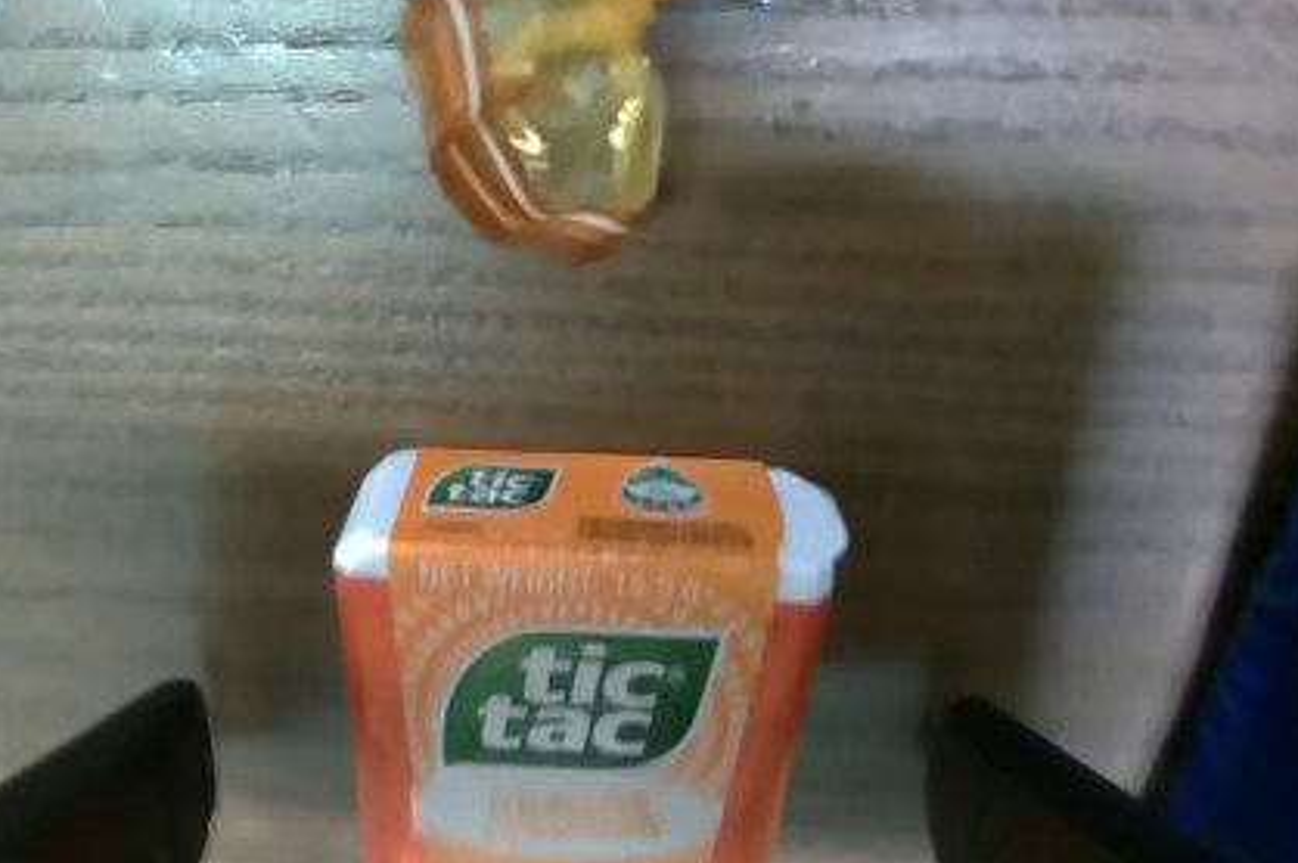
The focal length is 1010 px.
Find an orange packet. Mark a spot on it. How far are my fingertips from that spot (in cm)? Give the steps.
Where the fingertips would meet: pixel (552, 757), depth: about 9.6 cm
Orange packet: pixel (588, 594), depth: about 7.3 cm
Ahead = object depth - fingertip depth = 7.3 - 9.6 = -2.3 cm
Right of the fingertips: about 0.3 cm
Down from the fingertips: about -2.0 cm
Distance = sqrt(ahead^2 + right^2 + down^2) = sqrt((-2.3)^2 + 0.3^2 + (-2.0)^2) = 3.1 cm
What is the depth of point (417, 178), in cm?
7.7
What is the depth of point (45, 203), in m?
0.078
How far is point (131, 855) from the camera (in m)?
0.080
